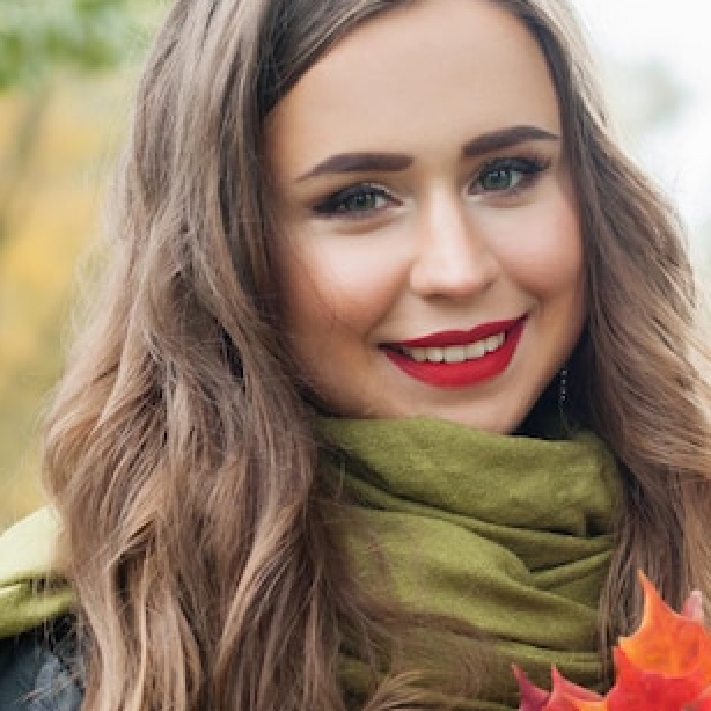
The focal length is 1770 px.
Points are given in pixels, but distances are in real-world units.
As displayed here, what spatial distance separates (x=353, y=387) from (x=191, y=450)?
17 centimetres

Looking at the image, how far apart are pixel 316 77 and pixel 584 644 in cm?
61

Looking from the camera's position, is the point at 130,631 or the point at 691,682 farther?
the point at 130,631

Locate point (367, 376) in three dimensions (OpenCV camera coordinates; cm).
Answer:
(1, 2, 171)

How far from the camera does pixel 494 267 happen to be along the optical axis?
5.50 feet

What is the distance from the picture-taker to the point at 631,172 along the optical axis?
6.11 feet

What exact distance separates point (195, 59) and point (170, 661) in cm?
59

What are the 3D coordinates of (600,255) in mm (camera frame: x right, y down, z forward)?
(260, -105, 1871)

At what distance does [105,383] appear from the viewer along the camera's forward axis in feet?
5.94

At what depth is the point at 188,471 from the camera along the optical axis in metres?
1.67

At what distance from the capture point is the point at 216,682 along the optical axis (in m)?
1.57

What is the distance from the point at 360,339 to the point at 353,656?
0.99 feet

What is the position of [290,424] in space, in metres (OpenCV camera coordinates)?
(-0.06, 0.07, 1.69)

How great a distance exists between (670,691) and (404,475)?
0.51m

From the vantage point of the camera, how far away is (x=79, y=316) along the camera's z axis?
2.15 metres

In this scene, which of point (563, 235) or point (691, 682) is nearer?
point (691, 682)

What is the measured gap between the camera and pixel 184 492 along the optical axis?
1659 mm

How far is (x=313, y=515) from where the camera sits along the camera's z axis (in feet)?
5.52

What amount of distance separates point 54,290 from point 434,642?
1996 centimetres

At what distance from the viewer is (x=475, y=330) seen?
66.3 inches
